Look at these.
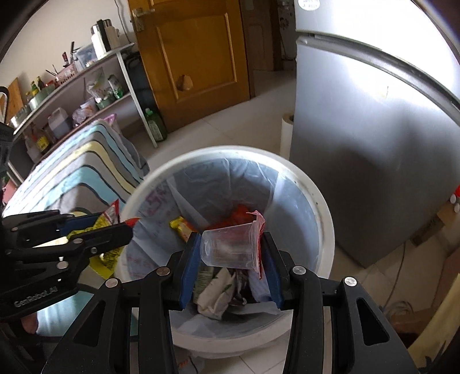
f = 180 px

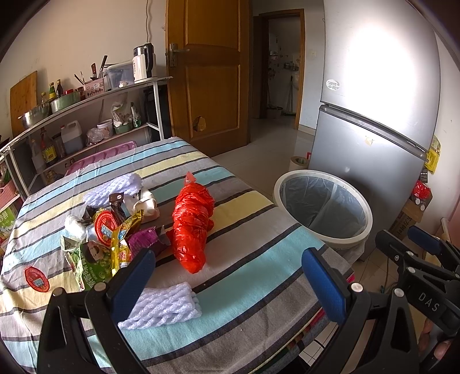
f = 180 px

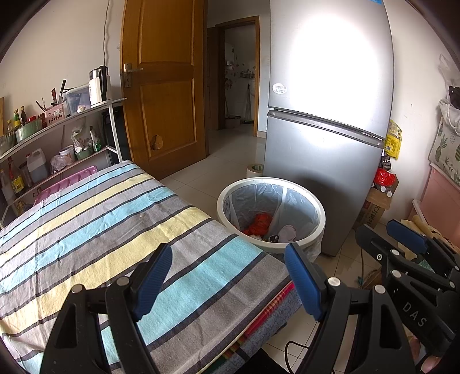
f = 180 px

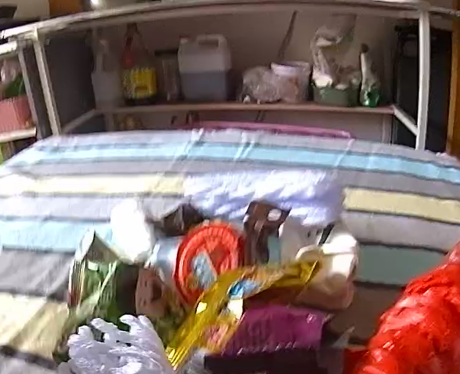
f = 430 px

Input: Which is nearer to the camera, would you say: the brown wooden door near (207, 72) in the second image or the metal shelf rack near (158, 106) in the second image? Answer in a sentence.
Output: That would be the metal shelf rack.
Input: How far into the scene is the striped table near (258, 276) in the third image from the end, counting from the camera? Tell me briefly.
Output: Depth: 175 millimetres.
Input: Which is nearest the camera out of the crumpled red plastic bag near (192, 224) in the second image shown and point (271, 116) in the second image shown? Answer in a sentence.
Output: The closer one is the crumpled red plastic bag near (192, 224) in the second image shown.
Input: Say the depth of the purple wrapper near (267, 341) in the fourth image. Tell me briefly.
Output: About 153 millimetres from the camera.
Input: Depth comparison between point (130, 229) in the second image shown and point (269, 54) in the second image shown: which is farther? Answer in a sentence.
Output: The more distant is point (269, 54) in the second image shown.
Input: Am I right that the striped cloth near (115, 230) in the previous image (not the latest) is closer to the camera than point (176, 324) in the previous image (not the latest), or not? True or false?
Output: false
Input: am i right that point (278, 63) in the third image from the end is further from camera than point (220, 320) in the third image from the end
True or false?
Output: true
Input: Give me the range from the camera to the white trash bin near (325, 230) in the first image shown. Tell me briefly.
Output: Maybe 150 millimetres.
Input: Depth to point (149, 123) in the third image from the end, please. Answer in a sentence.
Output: I'd estimate 1134 millimetres.
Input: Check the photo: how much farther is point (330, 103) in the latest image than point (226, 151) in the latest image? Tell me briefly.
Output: Just about 806 millimetres.
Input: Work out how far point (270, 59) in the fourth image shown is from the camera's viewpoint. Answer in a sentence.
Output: It's roughly 1418 millimetres from the lens.
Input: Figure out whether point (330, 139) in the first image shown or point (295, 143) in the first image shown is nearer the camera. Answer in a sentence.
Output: Pretty sure it's point (330, 139) in the first image shown.
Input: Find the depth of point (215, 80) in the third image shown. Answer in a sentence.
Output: The camera is 2409 millimetres from point (215, 80) in the third image shown.
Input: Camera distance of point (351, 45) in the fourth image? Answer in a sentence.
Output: It's roughly 1243 millimetres from the lens.
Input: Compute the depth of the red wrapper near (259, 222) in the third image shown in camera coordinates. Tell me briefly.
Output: Approximately 494 millimetres.
